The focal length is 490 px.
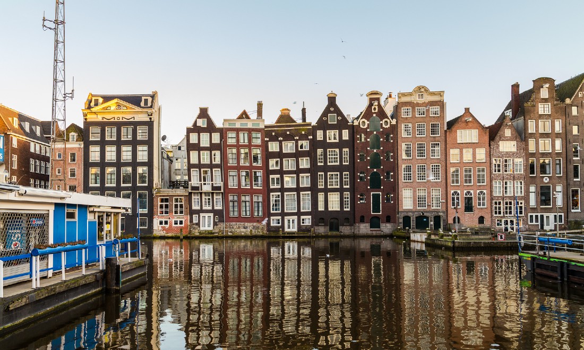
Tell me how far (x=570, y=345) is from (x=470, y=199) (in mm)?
60990

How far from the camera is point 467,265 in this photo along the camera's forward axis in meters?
41.5

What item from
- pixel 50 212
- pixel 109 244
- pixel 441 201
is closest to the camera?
pixel 50 212

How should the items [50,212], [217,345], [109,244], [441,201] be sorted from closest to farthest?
[217,345]
[50,212]
[109,244]
[441,201]

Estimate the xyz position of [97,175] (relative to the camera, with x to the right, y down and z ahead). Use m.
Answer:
(-30.84, 0.13, 78.62)

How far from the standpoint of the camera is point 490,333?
19969 millimetres

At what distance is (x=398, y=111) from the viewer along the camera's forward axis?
78.7 metres

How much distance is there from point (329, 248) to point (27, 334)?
135ft

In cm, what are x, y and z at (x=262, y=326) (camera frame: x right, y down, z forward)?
(-128, 645, 2105)

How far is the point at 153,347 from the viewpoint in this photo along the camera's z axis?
724 inches

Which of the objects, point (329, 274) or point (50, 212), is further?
point (329, 274)

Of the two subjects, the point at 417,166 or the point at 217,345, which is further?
the point at 417,166

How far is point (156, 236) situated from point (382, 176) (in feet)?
121

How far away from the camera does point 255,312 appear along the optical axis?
77.2ft

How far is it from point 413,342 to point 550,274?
19.9m

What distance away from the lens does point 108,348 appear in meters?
18.1

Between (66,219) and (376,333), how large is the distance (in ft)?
59.2

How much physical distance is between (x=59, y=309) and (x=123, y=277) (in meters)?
7.71

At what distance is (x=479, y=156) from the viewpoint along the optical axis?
252 feet

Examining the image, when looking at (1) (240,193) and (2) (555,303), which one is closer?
(2) (555,303)

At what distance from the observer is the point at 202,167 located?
79375 mm

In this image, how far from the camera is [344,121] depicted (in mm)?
79812

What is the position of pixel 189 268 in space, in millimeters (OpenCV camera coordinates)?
(-8256, 7488, 39750)
